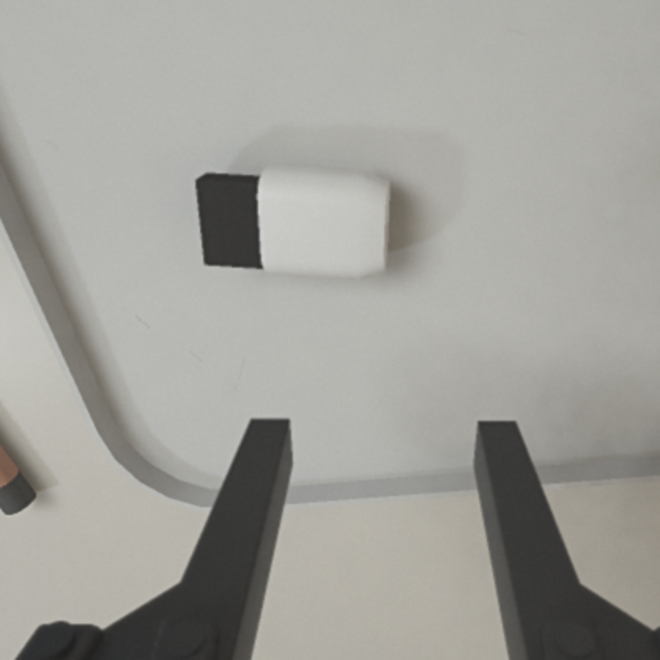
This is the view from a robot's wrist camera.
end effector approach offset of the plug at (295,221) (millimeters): 42
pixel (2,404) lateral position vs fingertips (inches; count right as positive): -5
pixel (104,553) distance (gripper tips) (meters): 0.16
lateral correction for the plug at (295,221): left
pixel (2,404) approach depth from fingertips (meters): 0.07
